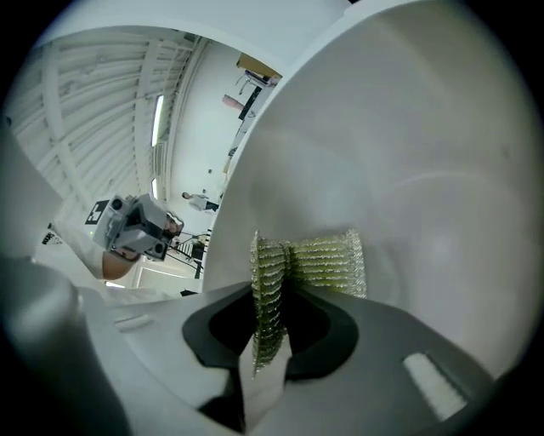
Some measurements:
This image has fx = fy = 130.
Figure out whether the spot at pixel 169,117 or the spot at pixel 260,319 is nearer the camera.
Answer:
spot at pixel 260,319
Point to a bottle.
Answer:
No bottle visible.
